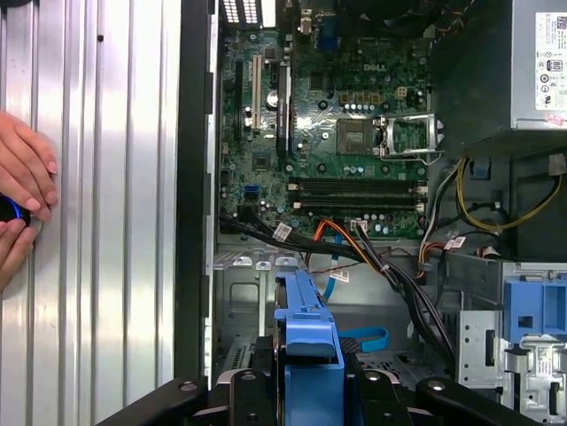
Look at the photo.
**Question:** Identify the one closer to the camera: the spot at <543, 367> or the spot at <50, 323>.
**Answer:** the spot at <543, 367>

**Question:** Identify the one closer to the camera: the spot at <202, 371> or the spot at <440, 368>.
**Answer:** the spot at <202, 371>

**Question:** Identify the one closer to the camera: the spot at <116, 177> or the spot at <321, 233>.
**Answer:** the spot at <321, 233>

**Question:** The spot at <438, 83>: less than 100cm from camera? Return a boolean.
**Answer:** true

